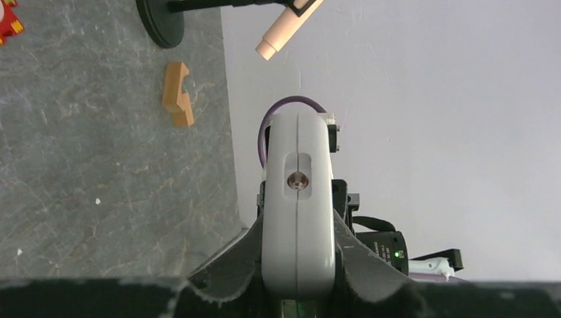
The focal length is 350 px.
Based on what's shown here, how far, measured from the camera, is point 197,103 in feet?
2.17

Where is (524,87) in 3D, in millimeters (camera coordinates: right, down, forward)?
(554, -162, 759)

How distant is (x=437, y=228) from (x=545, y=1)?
0.56 meters

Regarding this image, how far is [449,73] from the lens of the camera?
2.589ft

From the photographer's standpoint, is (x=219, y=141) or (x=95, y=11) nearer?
(x=95, y=11)

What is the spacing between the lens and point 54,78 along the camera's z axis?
1.136 feet

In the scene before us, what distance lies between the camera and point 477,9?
769mm

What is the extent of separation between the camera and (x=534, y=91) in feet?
2.48

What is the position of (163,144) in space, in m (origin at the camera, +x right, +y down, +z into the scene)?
(-0.172, -0.022, 0.535)

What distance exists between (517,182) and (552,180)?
0.251 ft

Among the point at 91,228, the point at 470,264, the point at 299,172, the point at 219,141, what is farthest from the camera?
the point at 470,264

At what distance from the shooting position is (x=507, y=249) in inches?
31.13

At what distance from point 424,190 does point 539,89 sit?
1.118ft

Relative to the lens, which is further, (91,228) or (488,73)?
(488,73)

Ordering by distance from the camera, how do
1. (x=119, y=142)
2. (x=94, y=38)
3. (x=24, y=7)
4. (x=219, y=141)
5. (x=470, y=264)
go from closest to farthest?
(x=24, y=7), (x=94, y=38), (x=119, y=142), (x=219, y=141), (x=470, y=264)

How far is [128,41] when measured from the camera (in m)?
0.47

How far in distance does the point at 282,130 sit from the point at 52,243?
0.32m

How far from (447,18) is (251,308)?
2.895ft

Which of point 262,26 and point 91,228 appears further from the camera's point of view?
point 262,26

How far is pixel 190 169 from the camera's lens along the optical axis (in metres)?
0.61

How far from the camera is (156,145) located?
515 millimetres

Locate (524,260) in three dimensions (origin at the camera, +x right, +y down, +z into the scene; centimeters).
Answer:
(58.0, 24.1, 78.5)
